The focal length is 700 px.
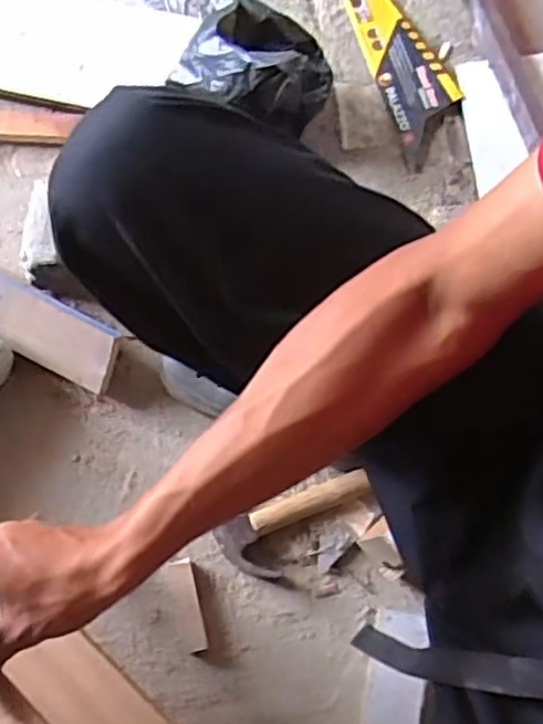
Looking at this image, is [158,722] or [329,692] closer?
[158,722]

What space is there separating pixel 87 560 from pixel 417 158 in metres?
0.746

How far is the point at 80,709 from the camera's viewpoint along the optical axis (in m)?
0.590

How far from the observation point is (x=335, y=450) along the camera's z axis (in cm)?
42.0

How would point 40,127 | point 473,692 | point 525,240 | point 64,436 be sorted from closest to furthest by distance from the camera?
point 525,240
point 473,692
point 64,436
point 40,127

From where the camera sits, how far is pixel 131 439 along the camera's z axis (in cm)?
83.5

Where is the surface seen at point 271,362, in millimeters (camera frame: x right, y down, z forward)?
(-1, 1, 412)

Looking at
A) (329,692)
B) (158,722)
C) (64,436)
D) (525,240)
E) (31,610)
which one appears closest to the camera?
(525,240)

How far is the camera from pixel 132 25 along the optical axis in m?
0.996

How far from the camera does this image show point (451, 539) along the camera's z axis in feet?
1.607

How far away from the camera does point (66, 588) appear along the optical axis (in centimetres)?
40.8

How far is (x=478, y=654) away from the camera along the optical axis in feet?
1.481

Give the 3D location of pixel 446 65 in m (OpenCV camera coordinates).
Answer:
(0.231, -0.392, 1.002)

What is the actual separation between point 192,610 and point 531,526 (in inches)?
18.62

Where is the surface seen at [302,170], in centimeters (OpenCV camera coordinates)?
(1.8, -11.5, 44.1)

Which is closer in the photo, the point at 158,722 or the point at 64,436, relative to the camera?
the point at 158,722

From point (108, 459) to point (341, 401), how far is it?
49.9 centimetres

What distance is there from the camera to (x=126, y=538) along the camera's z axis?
414mm

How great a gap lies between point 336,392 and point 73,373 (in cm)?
50.3

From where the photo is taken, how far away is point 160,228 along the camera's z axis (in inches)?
16.25

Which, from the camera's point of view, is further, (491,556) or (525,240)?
(491,556)

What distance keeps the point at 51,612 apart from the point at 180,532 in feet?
0.308

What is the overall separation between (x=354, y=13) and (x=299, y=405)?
81.2 cm
